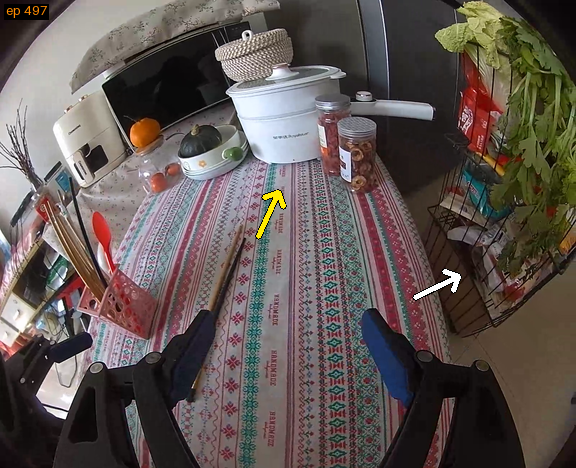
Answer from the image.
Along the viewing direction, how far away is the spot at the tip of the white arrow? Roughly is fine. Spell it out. thirty-six centimetres
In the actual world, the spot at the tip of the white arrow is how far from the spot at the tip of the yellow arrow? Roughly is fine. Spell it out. forty-one centimetres
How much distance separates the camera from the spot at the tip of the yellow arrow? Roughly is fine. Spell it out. thirty-nine centimetres
